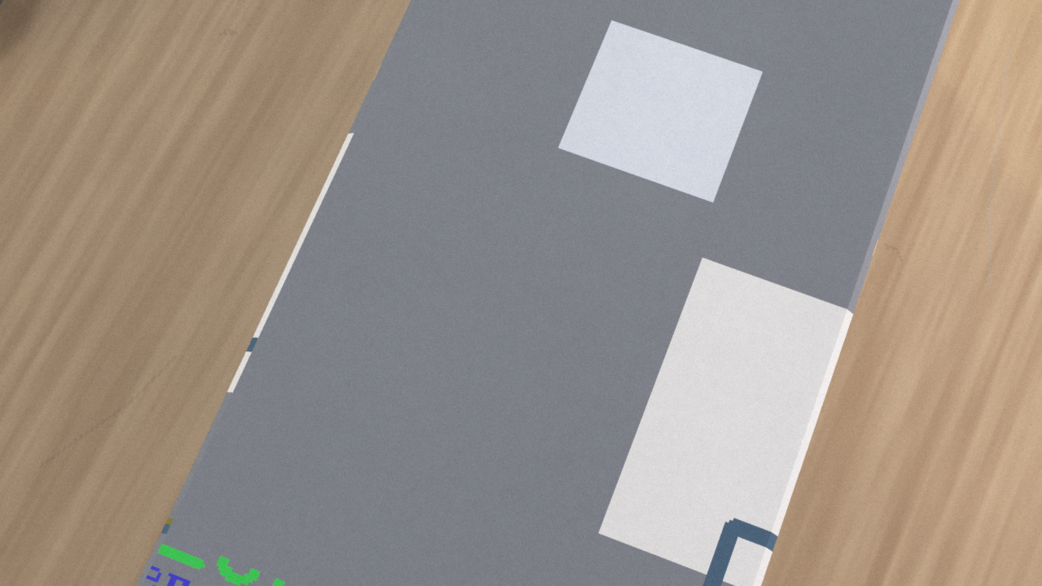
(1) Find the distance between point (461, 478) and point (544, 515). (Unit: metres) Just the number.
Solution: 0.009
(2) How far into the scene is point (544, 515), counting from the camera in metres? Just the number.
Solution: 0.162
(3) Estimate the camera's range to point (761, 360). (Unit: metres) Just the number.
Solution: 0.168
